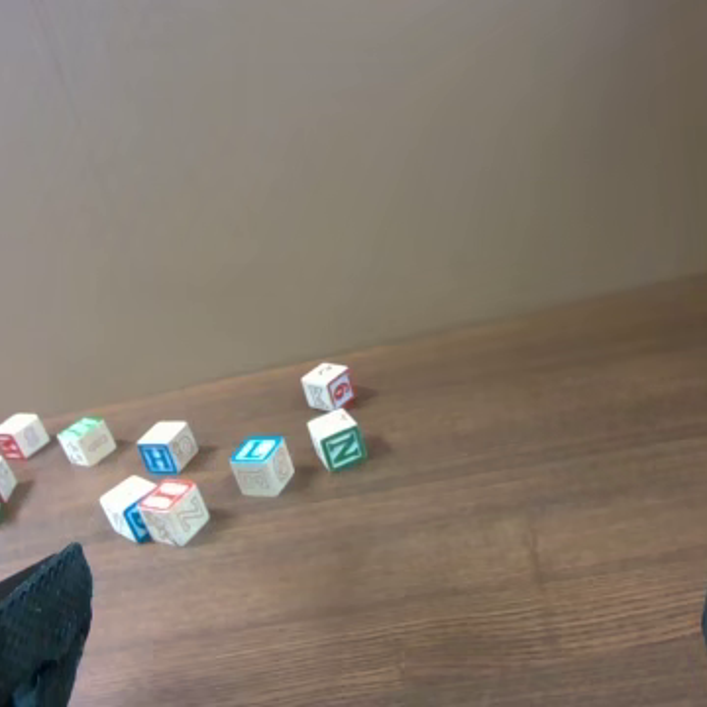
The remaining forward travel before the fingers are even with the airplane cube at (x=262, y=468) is 29 centimeters.
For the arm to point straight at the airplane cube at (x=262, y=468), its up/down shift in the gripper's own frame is 18 centimeters down.
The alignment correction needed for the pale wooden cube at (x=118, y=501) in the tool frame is 19 centimeters to the left and 20 centimeters down.
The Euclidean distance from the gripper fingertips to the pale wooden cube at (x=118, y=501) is 39 centimeters.
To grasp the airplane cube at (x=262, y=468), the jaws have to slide left.
